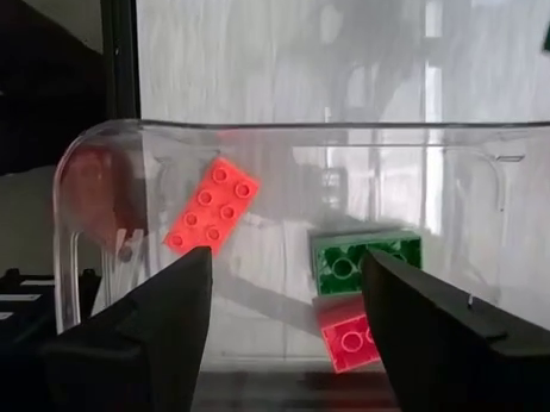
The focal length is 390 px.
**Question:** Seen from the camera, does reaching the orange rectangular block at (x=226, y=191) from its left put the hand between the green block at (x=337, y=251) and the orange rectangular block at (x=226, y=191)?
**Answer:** No

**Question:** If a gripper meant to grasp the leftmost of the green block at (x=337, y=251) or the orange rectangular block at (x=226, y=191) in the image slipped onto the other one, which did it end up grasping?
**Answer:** The green block

